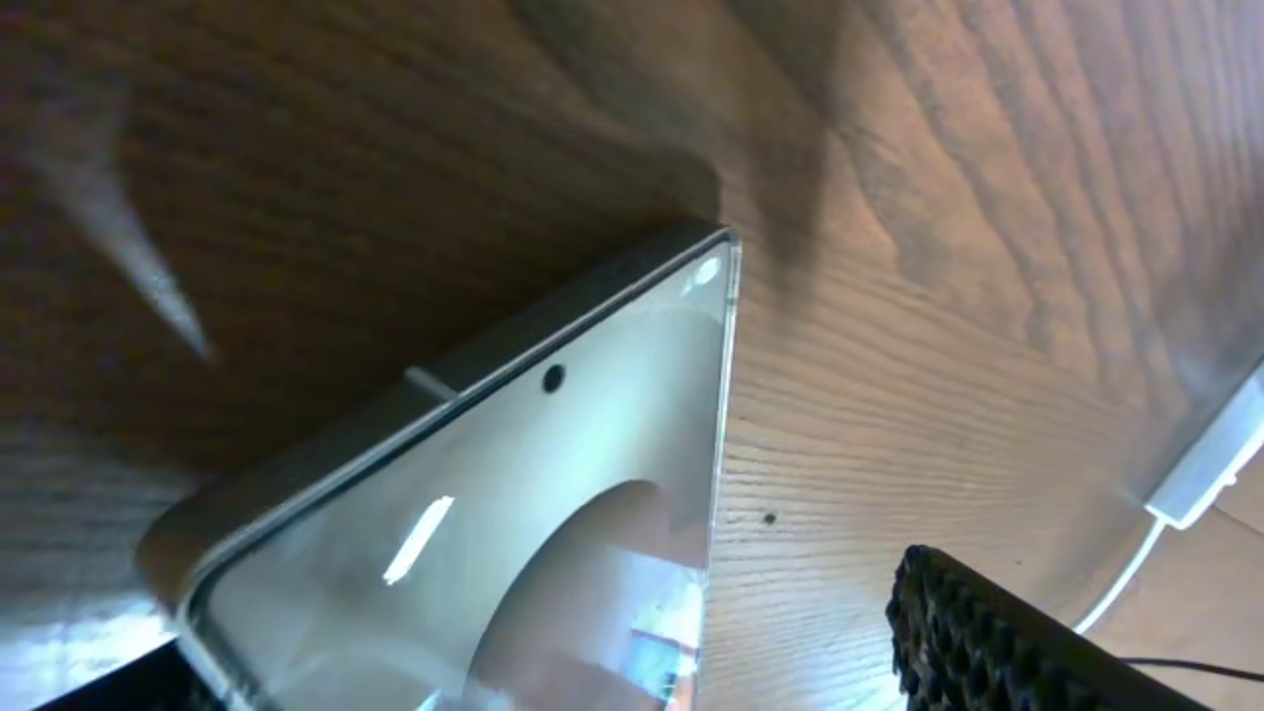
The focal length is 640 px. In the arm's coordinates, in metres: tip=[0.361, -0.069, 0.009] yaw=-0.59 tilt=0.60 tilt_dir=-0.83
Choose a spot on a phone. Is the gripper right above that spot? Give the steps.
Phone: at (496, 534)
Where the gripper would land: (598, 541)
Gap right in the picture ≈ -0.018 m
Gap up in the picture ≈ 0.016 m
Picture right, in the arm's axes = (cos(yaw), sin(yaw)) = (cos(-0.59), sin(-0.59)) = (0.831, -0.556)
Picture up, in the arm's axes = (-sin(yaw), cos(yaw)) = (0.556, 0.831)
Move = gap right × picture right + gap up × picture up = -0.018 × (0.831, -0.556) + 0.016 × (0.556, 0.831) = (-0.006, 0.023) m
Goal = tip + move = (0.361, -0.069) + (-0.006, 0.023) = (0.355, -0.046) m
Length of the move = √((-0.006)² + 0.023²) = 0.024 m
Lined up (within 0.02 m)? 0.024 ≥ 0.02, so no
